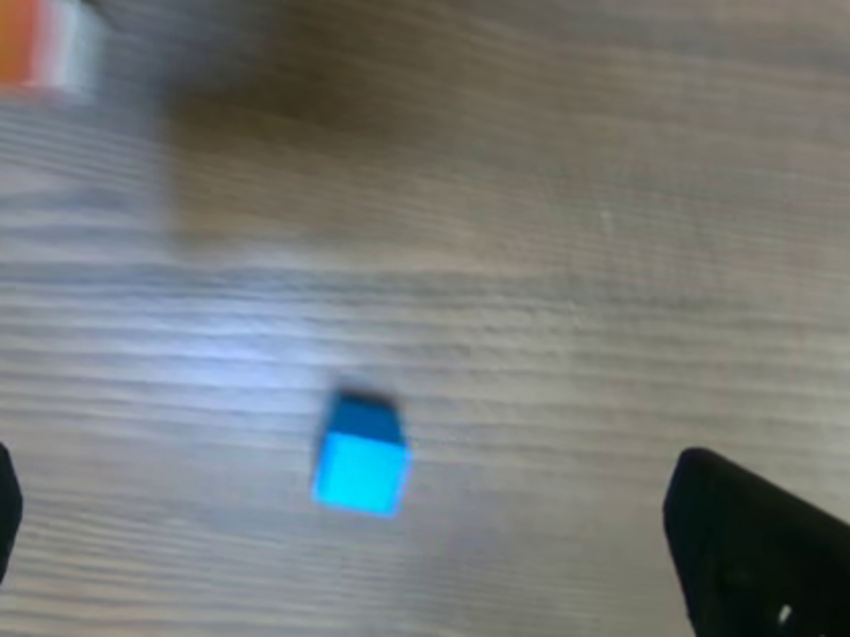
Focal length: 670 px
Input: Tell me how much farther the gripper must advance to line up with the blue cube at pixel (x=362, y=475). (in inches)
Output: 3.4 inches
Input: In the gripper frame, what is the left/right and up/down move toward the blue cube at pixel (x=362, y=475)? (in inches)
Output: 0.2 inches to the right / 3.3 inches down
